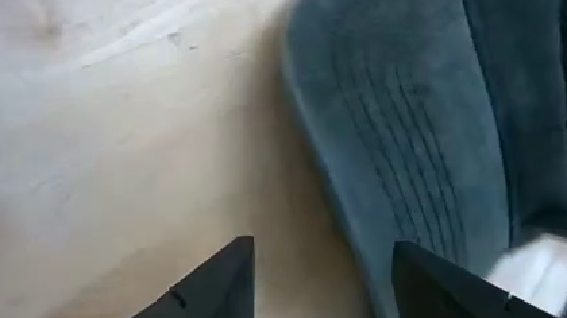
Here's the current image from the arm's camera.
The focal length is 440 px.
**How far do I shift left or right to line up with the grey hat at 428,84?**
right: 33 mm

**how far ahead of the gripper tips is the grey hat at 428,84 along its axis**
approximately 43 mm

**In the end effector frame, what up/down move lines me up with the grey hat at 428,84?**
up: 37 mm

